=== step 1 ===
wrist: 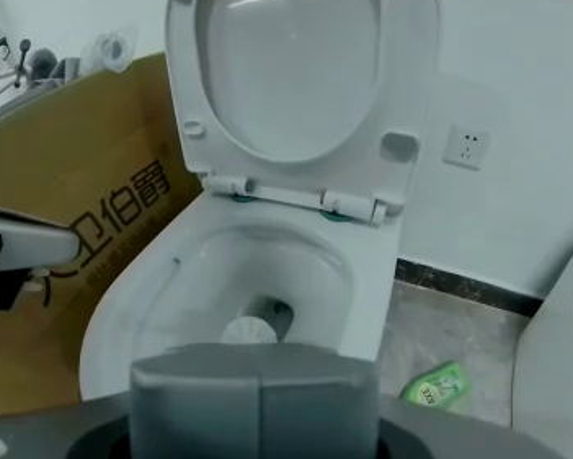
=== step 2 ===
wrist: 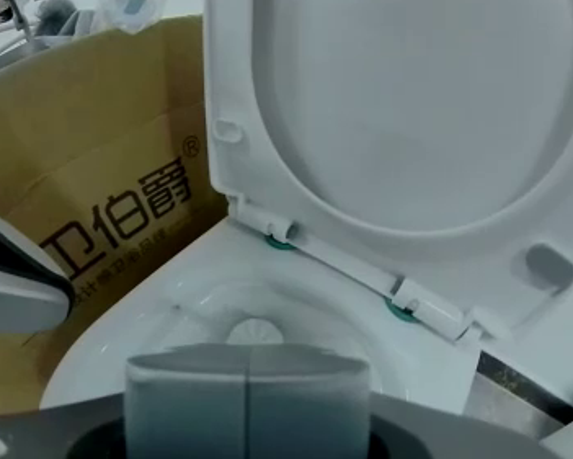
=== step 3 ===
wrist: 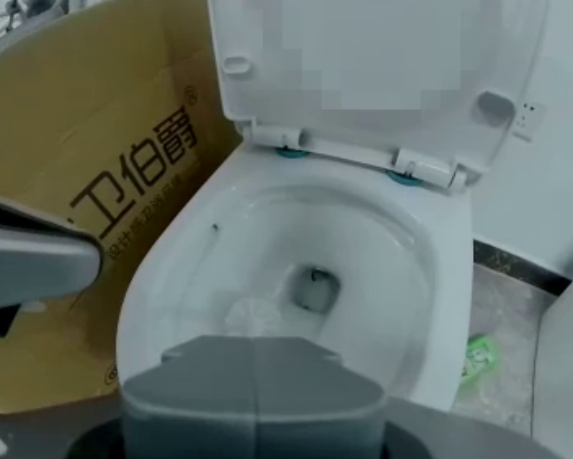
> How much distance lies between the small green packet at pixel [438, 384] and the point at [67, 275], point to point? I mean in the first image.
roughly 801 mm
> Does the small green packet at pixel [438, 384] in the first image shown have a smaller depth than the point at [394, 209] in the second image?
no
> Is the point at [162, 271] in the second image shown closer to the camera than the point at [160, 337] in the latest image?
no
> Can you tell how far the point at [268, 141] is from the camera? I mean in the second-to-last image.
roughly 223 mm
